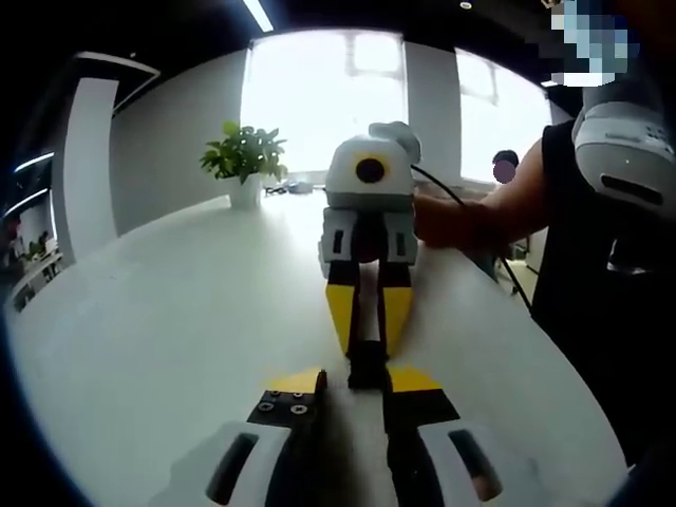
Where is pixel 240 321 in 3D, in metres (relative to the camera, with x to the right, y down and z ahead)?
(-0.099, 0.052, 0.184)

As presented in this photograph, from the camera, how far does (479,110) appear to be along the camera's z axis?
5.641ft

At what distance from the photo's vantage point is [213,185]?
6.493 feet

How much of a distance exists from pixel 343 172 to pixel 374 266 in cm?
14.2

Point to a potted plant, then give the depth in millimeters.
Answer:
(244, 158), 689 millimeters

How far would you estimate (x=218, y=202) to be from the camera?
1.030 meters

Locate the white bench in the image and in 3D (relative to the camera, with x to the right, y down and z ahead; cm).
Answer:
(180, 327), at (-16.3, 6.1, 16.5)

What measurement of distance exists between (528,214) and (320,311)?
34.8 cm

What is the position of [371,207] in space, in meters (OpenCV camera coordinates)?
(0.022, -0.055, 0.207)

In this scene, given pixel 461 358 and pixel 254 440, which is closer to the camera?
pixel 254 440

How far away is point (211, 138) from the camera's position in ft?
5.794

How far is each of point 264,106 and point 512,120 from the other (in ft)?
9.368

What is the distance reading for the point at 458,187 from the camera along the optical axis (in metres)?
2.018

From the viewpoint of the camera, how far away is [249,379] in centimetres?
12.8

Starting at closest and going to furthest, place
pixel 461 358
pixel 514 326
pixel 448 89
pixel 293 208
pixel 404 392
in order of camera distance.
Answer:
pixel 404 392
pixel 461 358
pixel 514 326
pixel 293 208
pixel 448 89

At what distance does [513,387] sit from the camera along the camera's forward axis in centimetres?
10.9

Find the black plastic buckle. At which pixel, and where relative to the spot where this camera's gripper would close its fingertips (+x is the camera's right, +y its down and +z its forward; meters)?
(367, 364), offset (0.014, 0.013, 0.006)

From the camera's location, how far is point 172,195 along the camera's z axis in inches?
75.73

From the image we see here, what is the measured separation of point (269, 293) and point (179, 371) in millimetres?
130

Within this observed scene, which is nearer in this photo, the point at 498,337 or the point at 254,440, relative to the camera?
the point at 254,440
